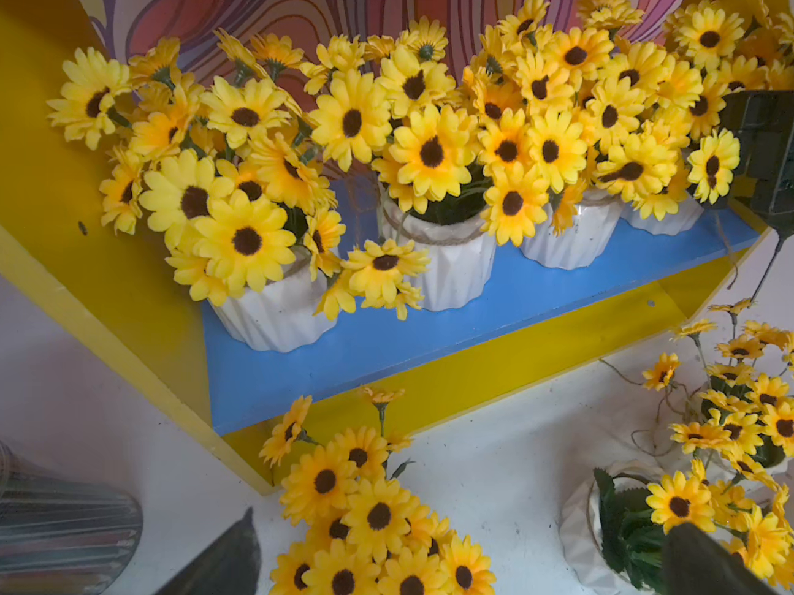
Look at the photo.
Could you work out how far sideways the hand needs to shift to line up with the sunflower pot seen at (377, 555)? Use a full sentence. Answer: The horizontal offset in the image from the tool tip to the sunflower pot seen at (377, 555) is 4.1 cm to the left.
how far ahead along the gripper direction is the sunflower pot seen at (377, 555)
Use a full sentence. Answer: The fingertips would draw level with the sunflower pot seen at (377, 555) after a forward move of 7.0 cm.
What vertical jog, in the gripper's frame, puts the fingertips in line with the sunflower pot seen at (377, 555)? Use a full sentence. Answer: The TCP, moving up or down in the gripper frame to center on the sunflower pot seen at (377, 555), needs to go 10.8 cm down.
